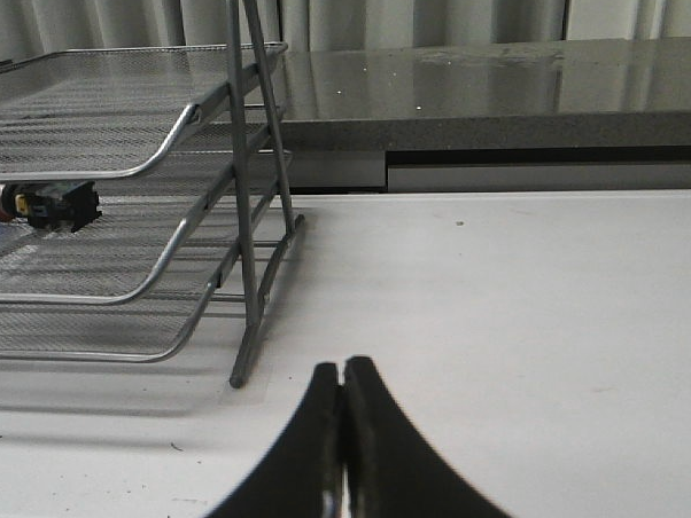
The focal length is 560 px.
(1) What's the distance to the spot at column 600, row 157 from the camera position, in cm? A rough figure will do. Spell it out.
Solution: sixty-six centimetres
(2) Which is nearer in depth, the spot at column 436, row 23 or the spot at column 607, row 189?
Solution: the spot at column 607, row 189
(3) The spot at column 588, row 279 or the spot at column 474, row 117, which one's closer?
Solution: the spot at column 588, row 279
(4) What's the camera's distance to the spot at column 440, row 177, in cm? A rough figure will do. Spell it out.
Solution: sixty-eight centimetres
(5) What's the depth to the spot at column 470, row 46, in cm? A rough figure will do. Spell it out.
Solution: one hundred sixteen centimetres
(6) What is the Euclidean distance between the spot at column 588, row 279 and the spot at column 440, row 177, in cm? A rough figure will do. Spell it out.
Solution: twenty-four centimetres
